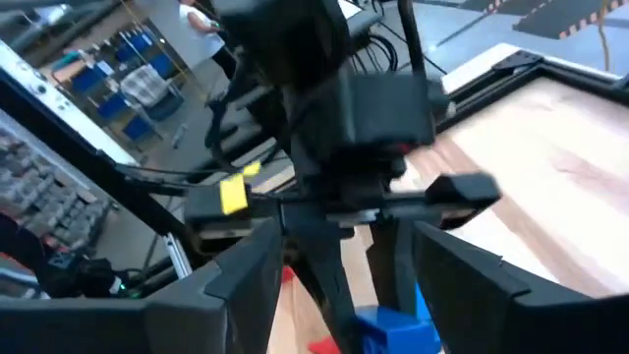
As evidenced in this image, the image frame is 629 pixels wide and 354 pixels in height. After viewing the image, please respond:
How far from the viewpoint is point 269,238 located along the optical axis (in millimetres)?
91

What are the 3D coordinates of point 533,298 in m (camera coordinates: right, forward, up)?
(0.039, 0.058, -0.022)

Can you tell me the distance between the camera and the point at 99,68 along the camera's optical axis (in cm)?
392.9

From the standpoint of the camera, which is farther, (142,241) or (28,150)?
(28,150)

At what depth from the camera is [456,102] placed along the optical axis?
2.058 feet

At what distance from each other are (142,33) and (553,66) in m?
4.974

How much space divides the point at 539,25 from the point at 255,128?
7.721 ft

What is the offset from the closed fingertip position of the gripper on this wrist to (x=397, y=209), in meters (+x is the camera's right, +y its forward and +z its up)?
(0.035, 0.081, 0.001)

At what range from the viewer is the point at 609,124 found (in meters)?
0.423

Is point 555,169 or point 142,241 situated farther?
point 142,241

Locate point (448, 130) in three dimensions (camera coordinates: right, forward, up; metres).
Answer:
(0.236, 0.588, 0.091)

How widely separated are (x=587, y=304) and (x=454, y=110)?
2.003ft

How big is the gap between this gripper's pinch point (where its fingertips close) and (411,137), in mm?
60

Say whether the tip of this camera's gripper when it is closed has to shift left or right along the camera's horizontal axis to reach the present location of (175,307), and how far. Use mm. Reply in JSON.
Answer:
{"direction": "left", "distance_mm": 30}

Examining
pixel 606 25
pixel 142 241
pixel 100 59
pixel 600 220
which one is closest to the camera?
pixel 600 220

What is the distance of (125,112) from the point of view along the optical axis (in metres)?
4.094

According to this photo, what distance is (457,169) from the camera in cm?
50.9

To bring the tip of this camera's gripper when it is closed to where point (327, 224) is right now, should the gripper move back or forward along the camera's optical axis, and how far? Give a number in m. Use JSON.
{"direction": "forward", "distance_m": 0.057}

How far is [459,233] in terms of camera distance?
42.4cm

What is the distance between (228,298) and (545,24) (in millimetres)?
2867

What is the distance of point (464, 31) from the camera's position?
273.7cm

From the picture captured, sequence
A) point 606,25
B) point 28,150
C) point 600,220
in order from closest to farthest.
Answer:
point 600,220
point 606,25
point 28,150

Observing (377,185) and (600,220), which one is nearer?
(377,185)

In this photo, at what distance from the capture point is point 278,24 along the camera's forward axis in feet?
0.531

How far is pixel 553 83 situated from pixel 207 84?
462.3 cm

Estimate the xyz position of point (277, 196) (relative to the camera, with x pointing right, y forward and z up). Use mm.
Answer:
(-23, 176, -9)

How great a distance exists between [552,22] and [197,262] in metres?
2.692
